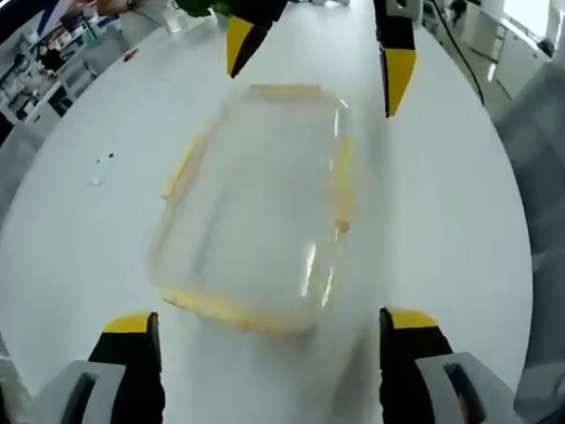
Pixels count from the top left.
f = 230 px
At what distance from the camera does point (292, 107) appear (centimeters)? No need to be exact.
27 centimeters from the camera.
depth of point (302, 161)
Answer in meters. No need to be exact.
0.22 meters.
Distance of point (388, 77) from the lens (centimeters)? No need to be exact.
The depth is 12 centimeters.
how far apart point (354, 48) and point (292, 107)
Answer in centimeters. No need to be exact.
Somewhere around 23 centimeters.
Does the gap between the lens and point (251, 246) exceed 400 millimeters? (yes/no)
No
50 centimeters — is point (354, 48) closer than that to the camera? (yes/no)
Yes
